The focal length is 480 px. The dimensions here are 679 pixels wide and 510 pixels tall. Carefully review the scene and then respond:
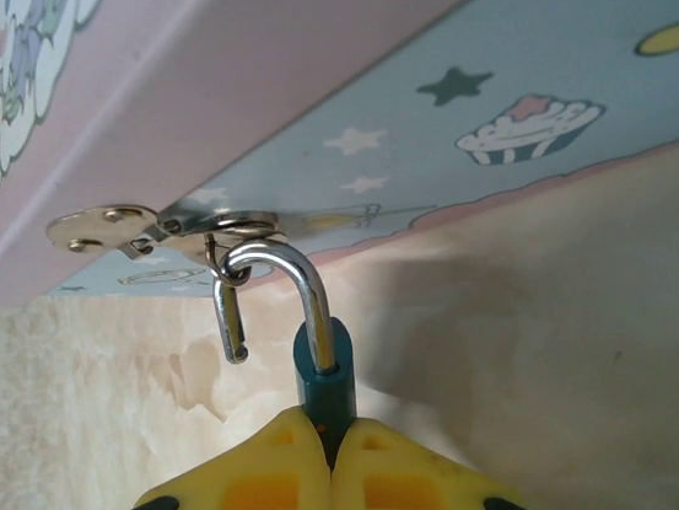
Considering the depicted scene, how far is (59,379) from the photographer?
1.004 feet

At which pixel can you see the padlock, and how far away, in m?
(325, 372), 0.086 m

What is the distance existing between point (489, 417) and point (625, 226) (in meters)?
0.042

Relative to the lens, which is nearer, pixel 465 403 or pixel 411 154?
pixel 411 154

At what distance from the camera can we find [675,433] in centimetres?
7.1

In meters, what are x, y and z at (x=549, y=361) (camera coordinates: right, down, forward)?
(0.037, 0.019, 0.086)

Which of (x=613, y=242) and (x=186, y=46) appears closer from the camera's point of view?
(x=186, y=46)

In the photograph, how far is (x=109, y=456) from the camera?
0.766 feet

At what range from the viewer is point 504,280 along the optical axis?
9.3 centimetres

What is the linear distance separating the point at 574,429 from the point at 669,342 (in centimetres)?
2.1

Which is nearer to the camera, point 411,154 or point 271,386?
point 411,154

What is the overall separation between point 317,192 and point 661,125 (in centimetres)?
4.9

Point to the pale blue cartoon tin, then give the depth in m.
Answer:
[307, 98], 0.049 m

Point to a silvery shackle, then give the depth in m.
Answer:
(291, 272), 0.081 m

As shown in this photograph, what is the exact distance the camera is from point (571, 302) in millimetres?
84

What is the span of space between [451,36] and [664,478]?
7.2 cm

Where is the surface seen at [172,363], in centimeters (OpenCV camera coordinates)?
(-6.7, 4.3, 19.1)

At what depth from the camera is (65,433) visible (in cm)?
29.0

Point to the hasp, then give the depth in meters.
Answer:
(122, 230), 0.074 meters

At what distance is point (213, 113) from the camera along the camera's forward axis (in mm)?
49

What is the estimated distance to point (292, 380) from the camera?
0.136 meters
